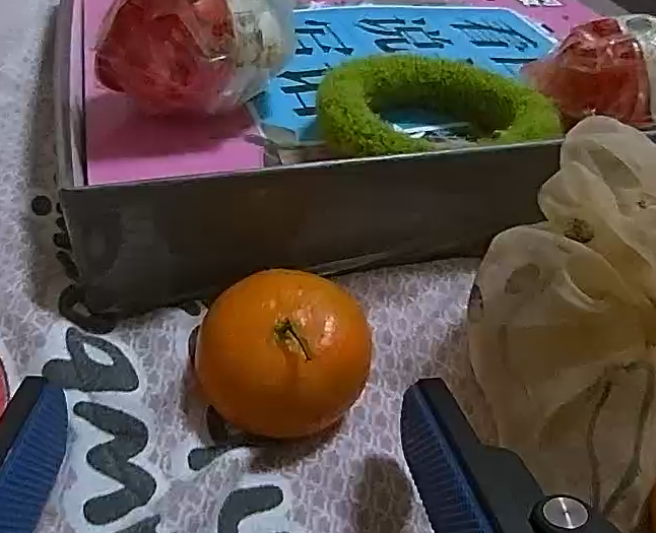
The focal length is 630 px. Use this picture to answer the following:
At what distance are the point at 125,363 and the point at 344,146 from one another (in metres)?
0.085

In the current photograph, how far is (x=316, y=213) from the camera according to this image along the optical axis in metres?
0.145

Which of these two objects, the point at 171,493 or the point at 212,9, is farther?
the point at 212,9

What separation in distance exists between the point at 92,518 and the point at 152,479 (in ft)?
0.049

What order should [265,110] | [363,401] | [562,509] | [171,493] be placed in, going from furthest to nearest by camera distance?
[265,110], [363,401], [171,493], [562,509]

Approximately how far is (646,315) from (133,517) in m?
0.109

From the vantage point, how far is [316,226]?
0.148m

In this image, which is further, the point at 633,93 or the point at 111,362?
the point at 633,93

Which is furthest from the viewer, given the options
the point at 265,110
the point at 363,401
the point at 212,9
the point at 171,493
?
the point at 265,110

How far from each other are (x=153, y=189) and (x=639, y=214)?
101 millimetres

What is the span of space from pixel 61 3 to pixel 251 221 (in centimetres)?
14.8

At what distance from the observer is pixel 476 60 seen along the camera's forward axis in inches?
10.18

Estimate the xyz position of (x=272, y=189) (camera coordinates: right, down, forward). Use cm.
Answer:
(-1.2, -1.7, 13.7)

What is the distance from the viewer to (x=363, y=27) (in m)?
0.272

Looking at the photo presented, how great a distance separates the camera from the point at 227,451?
0.416 ft

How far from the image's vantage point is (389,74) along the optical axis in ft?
0.664

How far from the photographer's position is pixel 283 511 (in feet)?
0.397

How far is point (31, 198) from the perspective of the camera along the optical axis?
17.1cm

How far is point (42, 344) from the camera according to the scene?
0.129 m

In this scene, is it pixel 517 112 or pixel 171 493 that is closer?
pixel 171 493

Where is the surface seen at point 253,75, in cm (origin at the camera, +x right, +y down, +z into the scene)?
(-2.2, -5.9, 18.8)

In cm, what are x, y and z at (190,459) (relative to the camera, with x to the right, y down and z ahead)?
(-2.8, 4.0, 12.4)

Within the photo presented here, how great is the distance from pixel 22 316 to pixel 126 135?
0.254 ft
